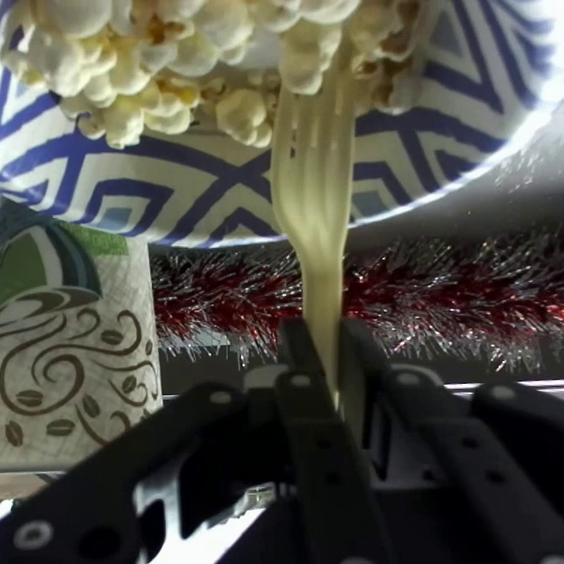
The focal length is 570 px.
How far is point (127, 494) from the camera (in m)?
0.09
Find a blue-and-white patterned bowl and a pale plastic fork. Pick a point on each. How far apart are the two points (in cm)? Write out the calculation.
Blue-and-white patterned bowl: pixel (173, 190), depth ~ 19.9 cm
Pale plastic fork: pixel (316, 118), depth ~ 16.1 cm
Offset across the image ~ 4.5 cm
Depth offset = 19.9 - 16.1 = 3.8 cm
Straight-line distance = sqrt(offset across the image**2 + depth offset**2) = sqrt(4.5**2 + 3.8**2) = 5.9 cm
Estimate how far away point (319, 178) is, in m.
0.16
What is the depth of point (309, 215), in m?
0.16
